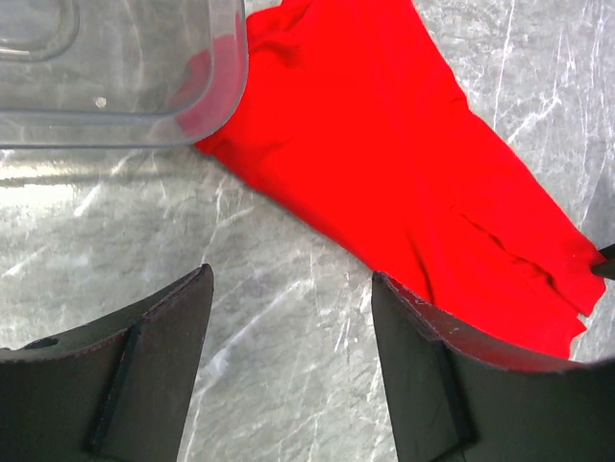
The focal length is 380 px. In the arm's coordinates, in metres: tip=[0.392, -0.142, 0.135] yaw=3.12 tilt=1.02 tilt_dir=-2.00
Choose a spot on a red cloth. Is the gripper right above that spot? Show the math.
Red cloth: at (353, 127)
Spot straight below the gripper: (200, 262)
Gap right in the picture ≈ 0.114 m
Gap up in the picture ≈ 0.103 m
Picture right, in the arm's axes = (cos(yaw), sin(yaw)) = (cos(3.12), sin(3.12)) = (-1.000, 0.022)
Picture up, in the arm's axes = (-sin(yaw), cos(yaw)) = (-0.022, -1.000)
Move = gap right · picture right + gap up · picture up = 0.114 · (-1.000, 0.022) + 0.103 · (-0.022, -1.000) = (-0.116, -0.100) m
New position = tip + move = (0.392, -0.142) + (-0.116, -0.100) = (0.276, -0.242) m
Distance to move = √((-0.116)² + (-0.100)²) = 0.153 m
Lined up (within 0.02 m)? 0.153 ≥ 0.02, so no
